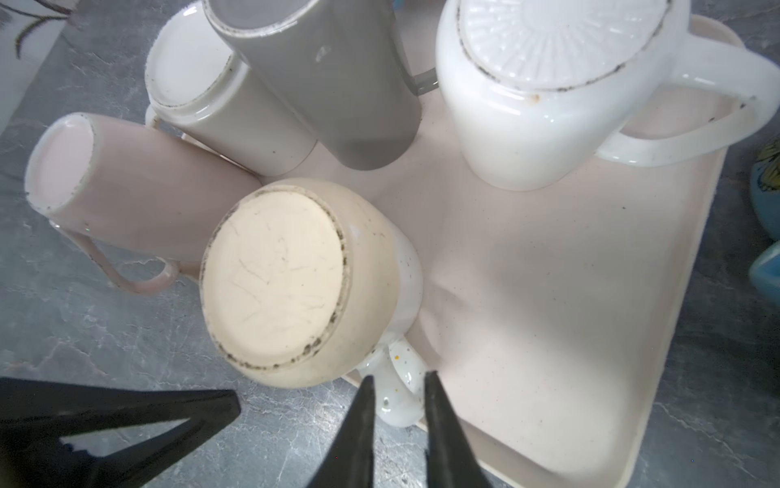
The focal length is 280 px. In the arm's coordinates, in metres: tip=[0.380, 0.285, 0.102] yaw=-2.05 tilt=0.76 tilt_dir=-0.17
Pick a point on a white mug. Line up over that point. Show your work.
White mug: pixel (548, 70)
Where the gripper would land: (434, 353)
Error right in the image ≈ 0.058 m
Error up in the image ≈ 0.105 m
Image right, in the arm's axes = (cos(yaw), sin(yaw)) = (cos(-2.05), sin(-2.05)) = (-0.461, -0.887)
Image up, in the arm's axes = (-sin(yaw), cos(yaw)) = (0.887, -0.461)
Move = error right · image right + error up · image up = 0.058 · (-0.461, -0.887) + 0.105 · (0.887, -0.461) = (0.066, -0.100) m
New position = tip + move = (0.380, 0.285) + (0.066, -0.100) = (0.446, 0.185) m
Distance to move = √(0.066² + (-0.100)²) = 0.120 m
Lined up to begin with (within 0.02 m)? 0.120 ≥ 0.02, so no
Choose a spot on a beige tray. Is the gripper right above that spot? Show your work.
Beige tray: pixel (556, 268)
Where the gripper would land: (434, 353)
Error right in the image ≈ 0.075 m
Error up in the image ≈ 0.048 m
Image right, in the arm's axes = (cos(yaw), sin(yaw)) = (cos(-2.05), sin(-2.05)) = (-0.461, -0.887)
Image up, in the arm's axes = (-sin(yaw), cos(yaw)) = (0.887, -0.461)
Move = error right · image right + error up · image up = 0.075 · (-0.461, -0.887) + 0.048 · (0.887, -0.461) = (0.008, -0.089) m
New position = tip + move = (0.380, 0.285) + (0.008, -0.089) = (0.388, 0.196) m
Distance to move = √(0.008² + (-0.089)²) = 0.089 m
Lined up (within 0.02 m)? 0.089 ≥ 0.02, so no
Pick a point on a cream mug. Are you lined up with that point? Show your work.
Cream mug: pixel (209, 97)
Where the gripper would land: (434, 353)
Error right in the image ≈ -0.111 m
Error up in the image ≈ 0.136 m
Image right, in the arm's axes = (cos(yaw), sin(yaw)) = (cos(-2.05), sin(-2.05)) = (-0.461, -0.887)
Image up, in the arm's axes = (-sin(yaw), cos(yaw)) = (0.887, -0.461)
Move = error right · image right + error up · image up = -0.111 · (-0.461, -0.887) + 0.136 · (0.887, -0.461) = (0.172, 0.036) m
New position = tip + move = (0.380, 0.285) + (0.172, 0.036) = (0.552, 0.321) m
Distance to move = √(0.172² + 0.036²) = 0.176 m
Lined up (within 0.02 m)? 0.176 ≥ 0.02, so no
